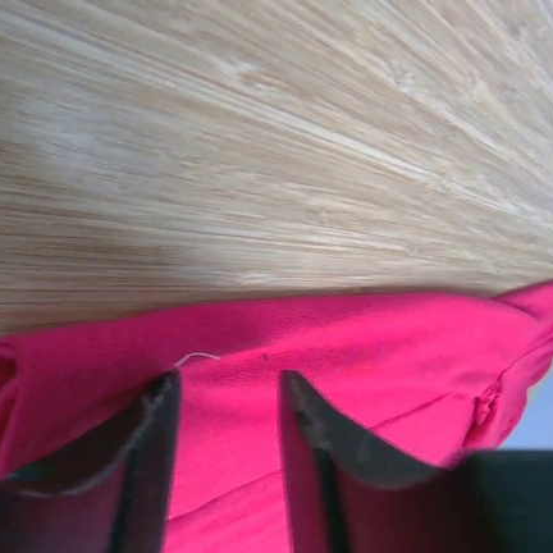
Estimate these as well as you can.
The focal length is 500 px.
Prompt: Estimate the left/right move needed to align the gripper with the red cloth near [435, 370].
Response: right: 0.116m

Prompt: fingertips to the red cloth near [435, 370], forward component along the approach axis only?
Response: 0.076m

